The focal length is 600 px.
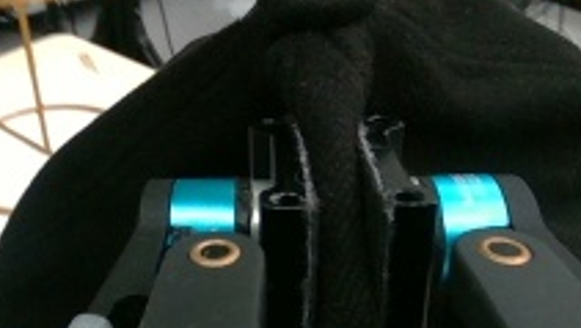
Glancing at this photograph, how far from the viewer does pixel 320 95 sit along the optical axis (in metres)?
0.099

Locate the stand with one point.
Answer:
(31,62)

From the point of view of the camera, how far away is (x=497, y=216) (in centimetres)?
8.2

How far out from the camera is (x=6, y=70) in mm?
668

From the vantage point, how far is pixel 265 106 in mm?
114

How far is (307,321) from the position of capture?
0.085 meters

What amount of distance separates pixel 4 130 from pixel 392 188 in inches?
21.28

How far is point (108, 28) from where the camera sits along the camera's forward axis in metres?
1.480

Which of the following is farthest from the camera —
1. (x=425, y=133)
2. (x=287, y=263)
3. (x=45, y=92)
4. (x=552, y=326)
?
(x=45, y=92)

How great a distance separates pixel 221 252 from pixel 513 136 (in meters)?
0.086

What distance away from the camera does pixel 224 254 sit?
73 mm

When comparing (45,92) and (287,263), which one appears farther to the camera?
(45,92)

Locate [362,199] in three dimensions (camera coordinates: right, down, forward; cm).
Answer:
(1.1, 0.5, 9.1)

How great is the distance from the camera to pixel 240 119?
0.117 m

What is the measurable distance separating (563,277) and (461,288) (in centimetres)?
1.1

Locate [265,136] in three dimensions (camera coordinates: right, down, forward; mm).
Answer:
(-4, -5, 98)

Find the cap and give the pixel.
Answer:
(513, 86)

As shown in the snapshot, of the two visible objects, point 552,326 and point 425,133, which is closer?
point 552,326

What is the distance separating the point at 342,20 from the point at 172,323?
0.077 metres
